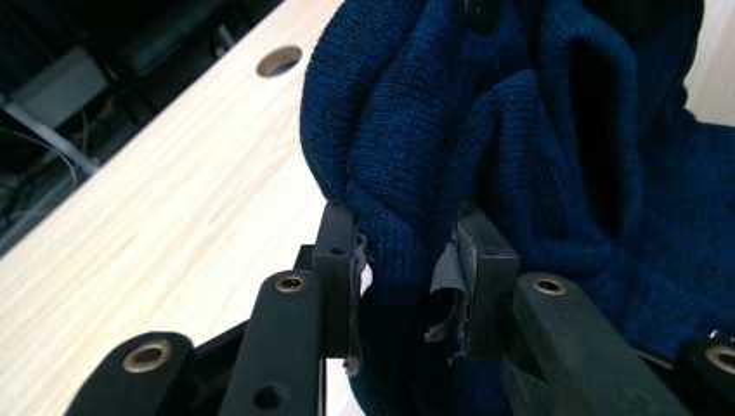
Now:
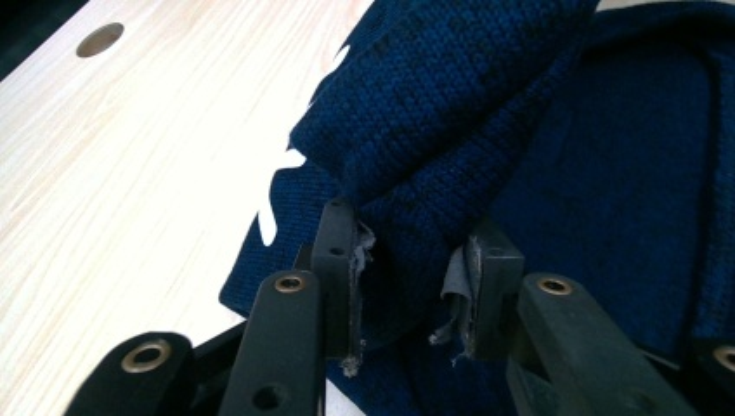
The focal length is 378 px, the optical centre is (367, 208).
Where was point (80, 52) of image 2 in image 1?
[259, 72]
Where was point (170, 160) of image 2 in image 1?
hidden
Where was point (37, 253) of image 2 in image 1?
[237, 276]
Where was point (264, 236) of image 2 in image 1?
hidden
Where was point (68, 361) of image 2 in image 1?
hidden
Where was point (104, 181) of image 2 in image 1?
[298, 213]
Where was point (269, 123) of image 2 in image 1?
hidden
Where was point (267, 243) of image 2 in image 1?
hidden
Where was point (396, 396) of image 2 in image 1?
moved
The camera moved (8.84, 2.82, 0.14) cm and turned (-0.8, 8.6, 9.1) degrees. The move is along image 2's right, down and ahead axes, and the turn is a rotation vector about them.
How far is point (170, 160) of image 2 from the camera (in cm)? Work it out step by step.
In image 1: hidden, so can't triangulate
Depth: about 23.9 cm
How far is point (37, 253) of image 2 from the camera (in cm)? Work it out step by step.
In image 1: (237, 276)
Lens distortion: small
Corrected for the turn = (237, 276) rotated by (0.8, -8.6, -9.1) degrees = (183, 300)
Parallax in x = 183 - 37 = 146 px
Pixels from centre = 183 - 367 = -184 px
Depth = (focal length * move right - pixels from centre * move ahead) / parallax = (378 * 8.84 - (-184) * 0.14) / 146 = (3341.52 - (-25.76)) / 146 = 3367.28 / 146 = 23.1 cm
